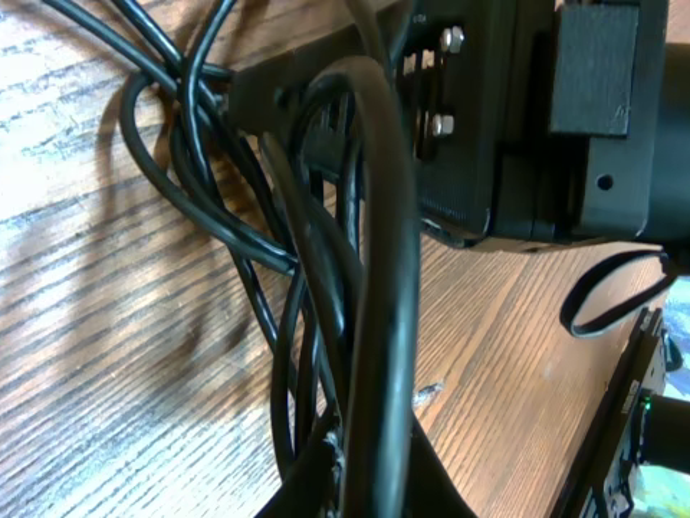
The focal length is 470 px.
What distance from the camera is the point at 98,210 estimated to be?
0.434 feet

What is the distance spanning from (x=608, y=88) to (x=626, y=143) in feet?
0.04

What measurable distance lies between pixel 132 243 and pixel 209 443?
0.07m

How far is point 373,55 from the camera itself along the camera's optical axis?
4.27 inches

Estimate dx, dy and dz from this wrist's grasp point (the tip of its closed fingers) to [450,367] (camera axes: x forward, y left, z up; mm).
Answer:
(157, -52, -26)

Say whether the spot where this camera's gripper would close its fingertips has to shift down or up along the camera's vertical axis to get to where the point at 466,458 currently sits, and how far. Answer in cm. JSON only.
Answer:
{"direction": "down", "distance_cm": 8.3}

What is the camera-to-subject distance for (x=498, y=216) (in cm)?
10.4

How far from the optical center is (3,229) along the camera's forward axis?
119mm

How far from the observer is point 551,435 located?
1.152ft

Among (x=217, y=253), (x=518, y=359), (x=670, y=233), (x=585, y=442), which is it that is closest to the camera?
(x=670, y=233)

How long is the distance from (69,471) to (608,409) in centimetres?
43.6

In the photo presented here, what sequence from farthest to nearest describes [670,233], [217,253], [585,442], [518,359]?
1. [585,442]
2. [518,359]
3. [217,253]
4. [670,233]

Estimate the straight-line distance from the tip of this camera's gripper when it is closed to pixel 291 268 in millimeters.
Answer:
69

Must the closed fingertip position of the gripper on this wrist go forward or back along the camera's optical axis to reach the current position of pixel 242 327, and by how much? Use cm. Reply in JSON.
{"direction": "forward", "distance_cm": 6.9}

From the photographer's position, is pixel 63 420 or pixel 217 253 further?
pixel 217 253

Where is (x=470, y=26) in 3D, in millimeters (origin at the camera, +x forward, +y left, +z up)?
(107, -29, 54)

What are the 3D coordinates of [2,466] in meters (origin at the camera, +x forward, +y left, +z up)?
(0.120, 0.084, -0.051)

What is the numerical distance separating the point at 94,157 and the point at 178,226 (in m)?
0.03

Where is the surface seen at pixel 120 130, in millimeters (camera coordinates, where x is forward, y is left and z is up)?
(134, 62, 36)

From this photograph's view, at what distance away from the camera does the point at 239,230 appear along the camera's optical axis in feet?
0.47

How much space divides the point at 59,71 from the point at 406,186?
0.11 meters

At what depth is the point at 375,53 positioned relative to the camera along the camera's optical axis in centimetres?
10.8

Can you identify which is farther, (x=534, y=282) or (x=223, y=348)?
(x=534, y=282)

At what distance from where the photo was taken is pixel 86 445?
133 mm

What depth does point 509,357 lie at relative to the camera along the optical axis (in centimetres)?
29.9

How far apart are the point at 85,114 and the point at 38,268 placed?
1.66 inches

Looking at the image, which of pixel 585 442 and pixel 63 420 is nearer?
pixel 63 420
